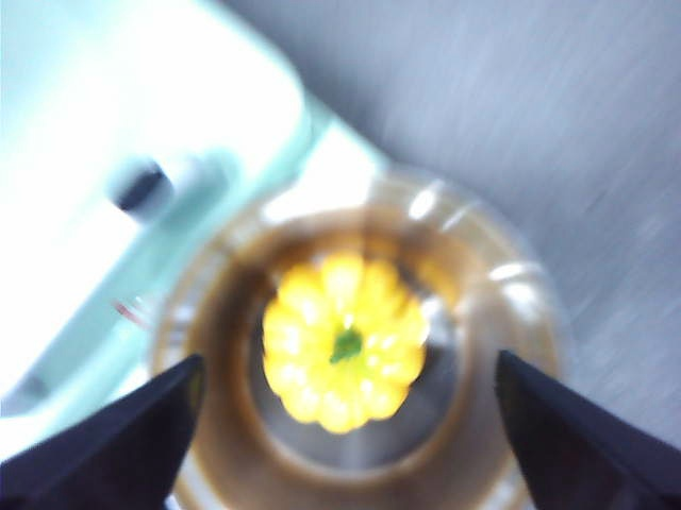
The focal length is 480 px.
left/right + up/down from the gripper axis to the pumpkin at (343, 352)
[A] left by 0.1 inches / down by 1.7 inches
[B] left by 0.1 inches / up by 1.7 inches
A

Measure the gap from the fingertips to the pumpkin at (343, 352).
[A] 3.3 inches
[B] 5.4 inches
A

